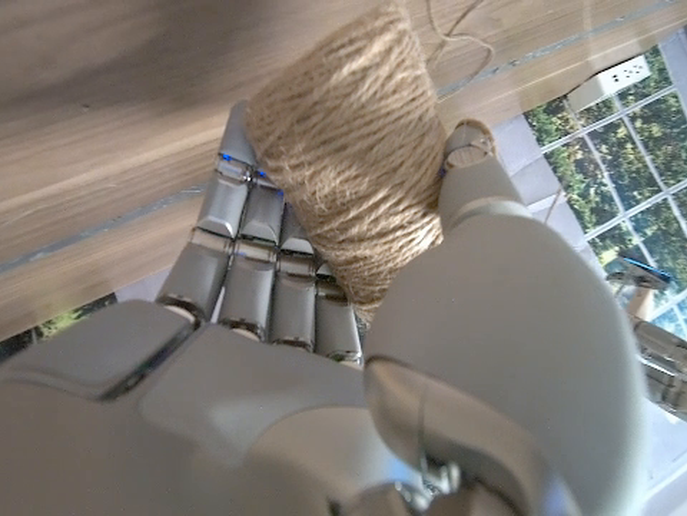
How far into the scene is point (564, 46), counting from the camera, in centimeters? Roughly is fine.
42 cm.
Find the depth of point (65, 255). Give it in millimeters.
293 mm.
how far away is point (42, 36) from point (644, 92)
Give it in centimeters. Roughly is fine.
111 cm.
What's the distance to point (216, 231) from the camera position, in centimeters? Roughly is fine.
10 cm.
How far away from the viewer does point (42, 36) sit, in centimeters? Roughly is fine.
12 cm.
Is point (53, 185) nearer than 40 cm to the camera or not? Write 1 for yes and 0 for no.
1
